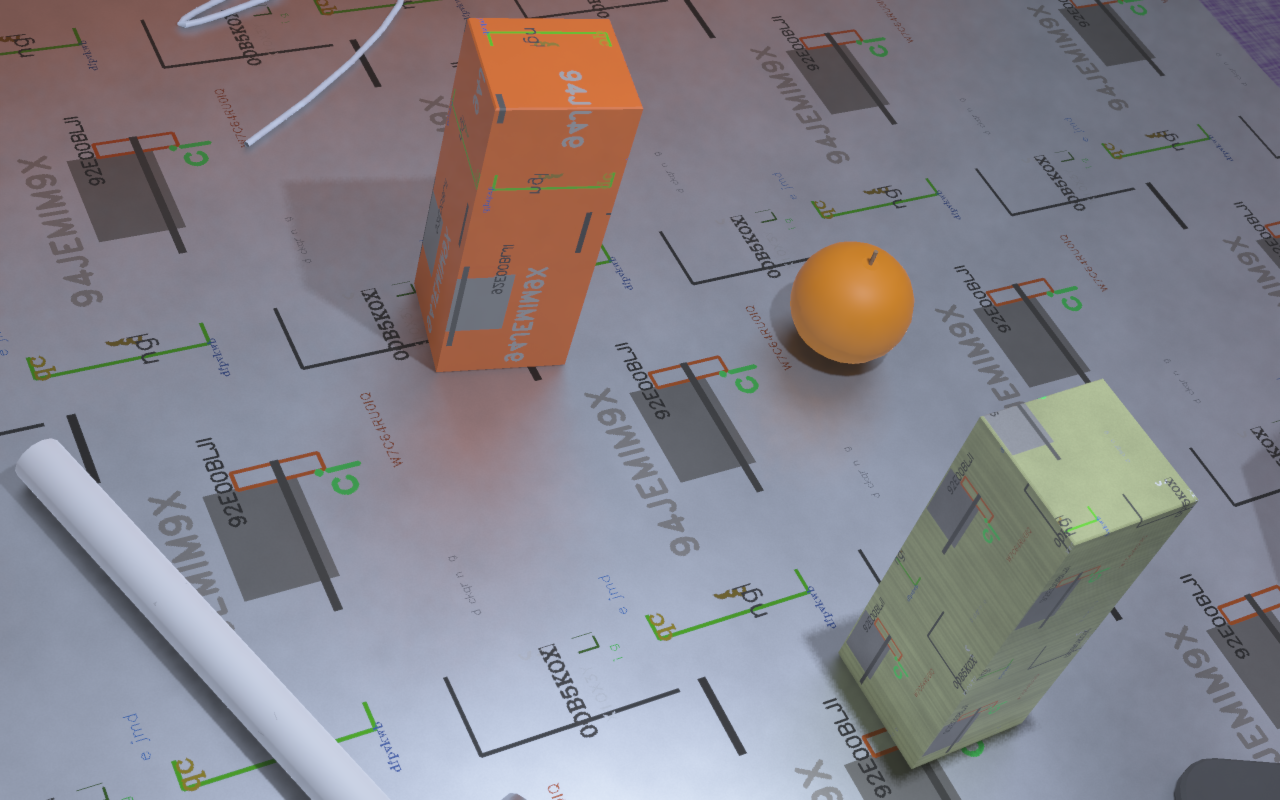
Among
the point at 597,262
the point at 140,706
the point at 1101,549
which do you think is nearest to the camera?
the point at 1101,549

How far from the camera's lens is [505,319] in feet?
3.14

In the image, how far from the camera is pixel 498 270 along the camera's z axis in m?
0.92

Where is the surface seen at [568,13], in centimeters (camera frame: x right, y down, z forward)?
(-4.8, -25.9, 120.0)

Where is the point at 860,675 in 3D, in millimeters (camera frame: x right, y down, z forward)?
(112, 140, 907)

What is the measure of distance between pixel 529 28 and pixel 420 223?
202mm

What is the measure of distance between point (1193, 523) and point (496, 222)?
1.468 feet

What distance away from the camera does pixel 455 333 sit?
95.5 centimetres

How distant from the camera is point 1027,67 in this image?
128.1 cm

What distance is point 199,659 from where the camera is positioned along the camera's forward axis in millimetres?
814

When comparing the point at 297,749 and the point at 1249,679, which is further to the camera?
the point at 1249,679

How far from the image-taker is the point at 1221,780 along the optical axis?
0.91 m

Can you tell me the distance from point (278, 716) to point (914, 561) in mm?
301

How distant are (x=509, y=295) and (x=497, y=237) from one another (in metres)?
0.05

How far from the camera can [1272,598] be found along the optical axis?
1.01m

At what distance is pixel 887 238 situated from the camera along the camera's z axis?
3.712 ft

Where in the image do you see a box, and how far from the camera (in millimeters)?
(1012,568), 778 millimeters

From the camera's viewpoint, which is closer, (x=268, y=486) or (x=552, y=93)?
(x=552, y=93)
